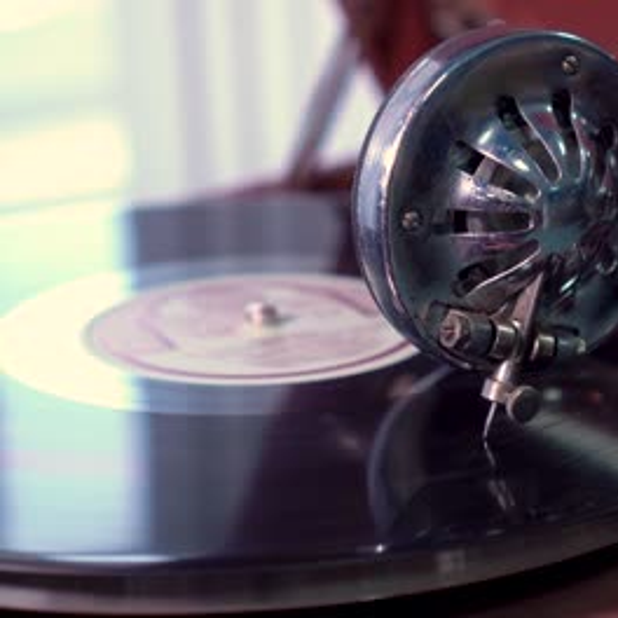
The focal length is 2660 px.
Input: Say how far the record label located at (249, 331) is from point (616, 162). In inches, please.
Output: 4.2 inches
Input: Is point (420, 476) in front of the record label located at (249, 331), as seen from the camera?
Output: yes
Input: Tell me how far it is between point (420, 476) and point (277, 373). In inches, please.
Output: 2.8 inches
Input: Find the distance between point (616, 162) and the camera. In inches, please.
Output: 21.6 inches
Input: i need the depth for point (359, 417)
In inches, please.
Output: 21.5 inches
Input: In this picture, how far from the camera is point (277, 373)? In inches, please.
Output: 22.6 inches
